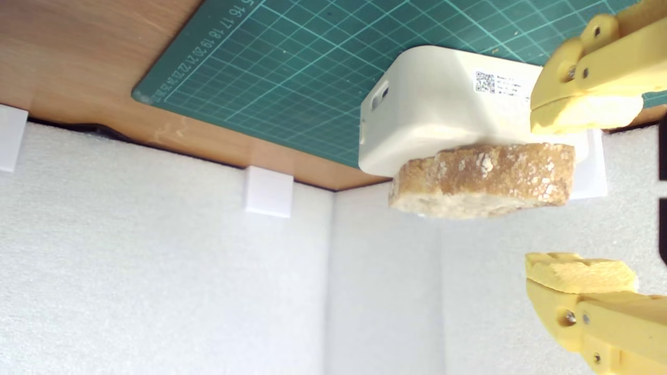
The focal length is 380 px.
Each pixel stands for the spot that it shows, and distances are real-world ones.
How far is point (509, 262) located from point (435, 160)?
221 mm

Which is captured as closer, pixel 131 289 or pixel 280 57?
pixel 280 57

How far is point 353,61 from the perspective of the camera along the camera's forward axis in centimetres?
29.0

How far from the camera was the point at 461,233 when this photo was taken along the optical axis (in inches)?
19.22

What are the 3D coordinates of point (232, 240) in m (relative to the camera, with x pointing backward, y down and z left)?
(-0.570, 0.066, 0.133)

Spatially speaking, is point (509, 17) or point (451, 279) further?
point (451, 279)

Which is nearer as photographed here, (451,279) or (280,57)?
(280,57)

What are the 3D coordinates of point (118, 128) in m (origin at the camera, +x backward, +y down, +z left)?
(-0.472, -0.082, 0.247)

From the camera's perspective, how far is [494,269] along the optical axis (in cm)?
44.8

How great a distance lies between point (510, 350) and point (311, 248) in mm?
334

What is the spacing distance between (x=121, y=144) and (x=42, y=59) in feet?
0.588

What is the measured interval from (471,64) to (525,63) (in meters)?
0.044

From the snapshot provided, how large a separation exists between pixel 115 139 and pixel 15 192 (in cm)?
12.3

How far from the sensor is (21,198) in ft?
1.391

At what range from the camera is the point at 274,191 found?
615mm

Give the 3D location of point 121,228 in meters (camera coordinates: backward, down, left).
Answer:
(-0.483, 0.041, 0.249)

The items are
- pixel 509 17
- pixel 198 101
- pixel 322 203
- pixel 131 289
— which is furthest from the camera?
pixel 322 203

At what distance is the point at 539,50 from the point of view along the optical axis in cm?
26.2

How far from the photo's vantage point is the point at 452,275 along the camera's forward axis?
0.487m

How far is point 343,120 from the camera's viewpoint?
39.4cm

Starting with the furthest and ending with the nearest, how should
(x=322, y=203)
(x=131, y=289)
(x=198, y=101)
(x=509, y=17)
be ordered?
(x=322, y=203)
(x=131, y=289)
(x=198, y=101)
(x=509, y=17)

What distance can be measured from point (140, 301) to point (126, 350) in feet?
0.189

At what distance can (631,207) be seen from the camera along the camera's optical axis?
0.356 meters
